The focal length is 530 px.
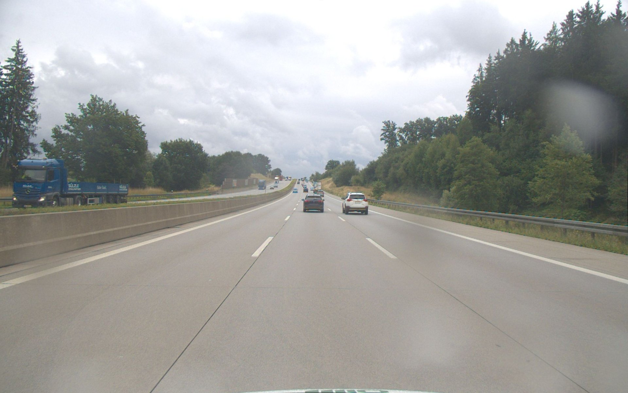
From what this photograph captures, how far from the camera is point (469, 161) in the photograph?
2504 inches

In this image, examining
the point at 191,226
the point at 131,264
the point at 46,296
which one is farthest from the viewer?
the point at 191,226

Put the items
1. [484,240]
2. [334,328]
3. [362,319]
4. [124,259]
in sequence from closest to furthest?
1. [334,328]
2. [362,319]
3. [124,259]
4. [484,240]

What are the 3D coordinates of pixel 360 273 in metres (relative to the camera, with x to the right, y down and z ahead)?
(0.81, 1.50, 10.35)

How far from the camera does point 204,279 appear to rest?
9482 millimetres

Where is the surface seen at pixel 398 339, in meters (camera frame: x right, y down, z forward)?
(0.86, 1.50, 5.71)

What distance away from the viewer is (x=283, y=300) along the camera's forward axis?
7.68m

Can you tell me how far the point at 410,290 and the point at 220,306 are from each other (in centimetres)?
318

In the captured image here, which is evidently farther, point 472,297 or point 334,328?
point 472,297

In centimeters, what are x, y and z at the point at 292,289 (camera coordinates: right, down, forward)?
(-43, 150, 870)

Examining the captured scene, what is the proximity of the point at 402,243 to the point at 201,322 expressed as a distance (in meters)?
11.6

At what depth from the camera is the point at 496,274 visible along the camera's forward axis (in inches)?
414

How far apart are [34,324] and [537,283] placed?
8072mm

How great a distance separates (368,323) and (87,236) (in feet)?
36.0

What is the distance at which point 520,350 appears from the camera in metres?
5.31

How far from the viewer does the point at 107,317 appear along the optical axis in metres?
6.43

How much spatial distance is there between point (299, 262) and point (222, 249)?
131 inches

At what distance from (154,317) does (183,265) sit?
484cm

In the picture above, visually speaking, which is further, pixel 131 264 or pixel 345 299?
pixel 131 264

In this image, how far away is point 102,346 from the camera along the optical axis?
5260mm

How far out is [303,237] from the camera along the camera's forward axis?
19.0 metres

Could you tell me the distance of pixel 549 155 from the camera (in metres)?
56.2

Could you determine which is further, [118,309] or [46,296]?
[46,296]
